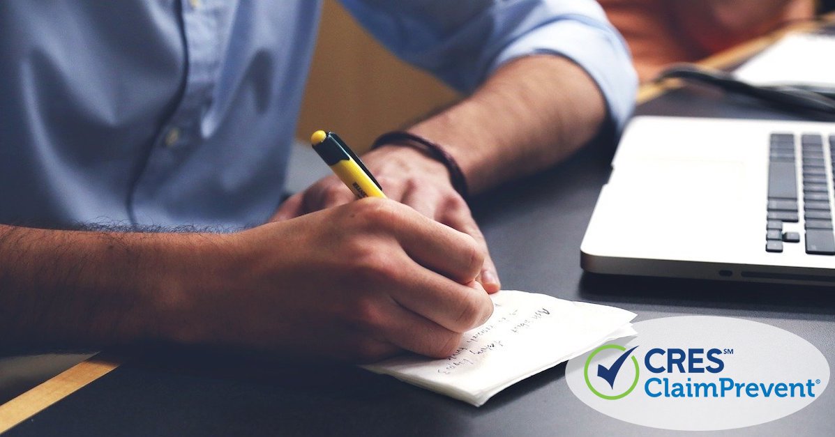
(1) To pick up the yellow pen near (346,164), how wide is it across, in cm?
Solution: 1.4 centimetres
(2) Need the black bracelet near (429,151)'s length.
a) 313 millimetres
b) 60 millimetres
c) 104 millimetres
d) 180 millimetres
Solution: b
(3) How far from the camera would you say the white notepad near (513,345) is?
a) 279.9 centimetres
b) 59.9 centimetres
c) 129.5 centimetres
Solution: b
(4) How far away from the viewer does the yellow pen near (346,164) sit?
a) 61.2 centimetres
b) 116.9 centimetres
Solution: a
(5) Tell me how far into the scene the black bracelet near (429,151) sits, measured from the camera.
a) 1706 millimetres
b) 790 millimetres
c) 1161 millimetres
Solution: b
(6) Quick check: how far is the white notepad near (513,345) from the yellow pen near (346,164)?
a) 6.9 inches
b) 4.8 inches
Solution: b
